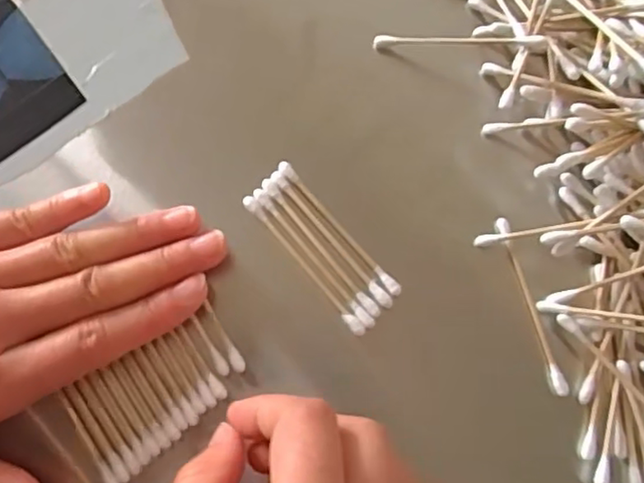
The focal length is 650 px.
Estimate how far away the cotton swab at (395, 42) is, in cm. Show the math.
Edge pixels: (372, 43), (548, 43)
Physical span ≈ 7.3 cm
Span in the image = 548 − 372 = 176 px
Depth = focal length × physical span / span in the image = 650 × 7.3 / 176 = 27.0 cm
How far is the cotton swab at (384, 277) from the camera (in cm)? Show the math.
Edge pixels: (278, 165), (397, 296)
Physical span ≈ 7.1 cm
Span in the image = √((397 − 278)² + (296 − 165)²) = 177 px
Depth = focal length × physical span / span in the image = 650 × 7.1 / 177 = 26.1 cm
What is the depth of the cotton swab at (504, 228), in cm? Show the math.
Edge pixels: (497, 219), (562, 396)
Physical span ≈ 7.5 cm
Span in the image = √((562 − 497)² + (396 − 219)²) = 189 px
Depth = focal length × physical span / span in the image = 650 × 7.5 / 189 = 25.8 cm
